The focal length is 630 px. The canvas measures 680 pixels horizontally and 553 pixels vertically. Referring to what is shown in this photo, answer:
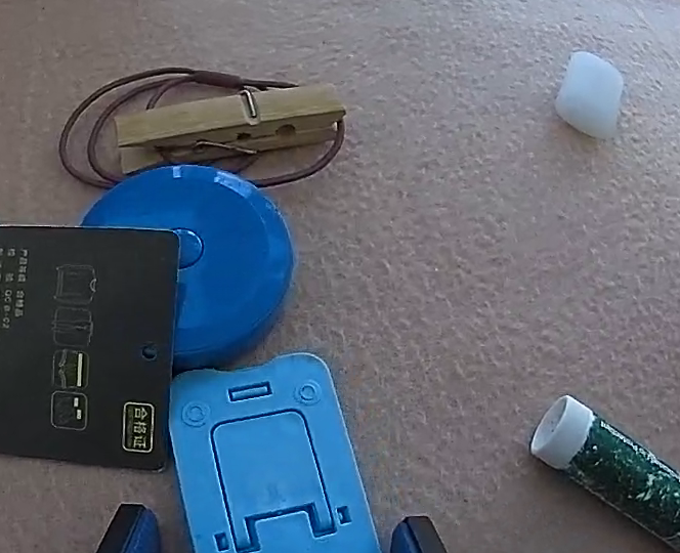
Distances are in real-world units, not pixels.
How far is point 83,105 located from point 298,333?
9.0 centimetres

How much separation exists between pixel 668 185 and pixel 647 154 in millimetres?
13

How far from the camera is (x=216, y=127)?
0.154 meters

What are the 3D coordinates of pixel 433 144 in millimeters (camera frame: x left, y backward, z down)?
(-27, -179, -38)

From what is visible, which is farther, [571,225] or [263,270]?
[571,225]

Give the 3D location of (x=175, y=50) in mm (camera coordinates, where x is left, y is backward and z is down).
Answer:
(50, -184, -72)

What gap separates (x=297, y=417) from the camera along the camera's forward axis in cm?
12.7

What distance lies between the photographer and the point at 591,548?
129 mm

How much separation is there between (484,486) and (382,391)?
0.032m

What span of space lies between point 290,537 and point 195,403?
0.034m

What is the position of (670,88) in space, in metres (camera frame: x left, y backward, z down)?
(-0.134, -0.224, -0.079)

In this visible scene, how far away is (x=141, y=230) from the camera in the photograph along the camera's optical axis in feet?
0.401

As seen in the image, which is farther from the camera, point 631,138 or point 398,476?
point 631,138

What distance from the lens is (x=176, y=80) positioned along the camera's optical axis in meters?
0.173

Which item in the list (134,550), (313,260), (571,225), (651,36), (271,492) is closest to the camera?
(134,550)

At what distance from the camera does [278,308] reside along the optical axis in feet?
0.450

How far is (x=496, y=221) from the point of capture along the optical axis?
6.66 inches

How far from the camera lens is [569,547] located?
0.420ft

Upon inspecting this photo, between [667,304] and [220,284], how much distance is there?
0.127 metres

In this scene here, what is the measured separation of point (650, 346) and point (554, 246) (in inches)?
1.53

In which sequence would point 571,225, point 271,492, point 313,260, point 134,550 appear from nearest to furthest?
point 134,550 < point 271,492 < point 313,260 < point 571,225

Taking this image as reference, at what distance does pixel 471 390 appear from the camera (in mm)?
143

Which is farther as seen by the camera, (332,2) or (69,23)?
(332,2)
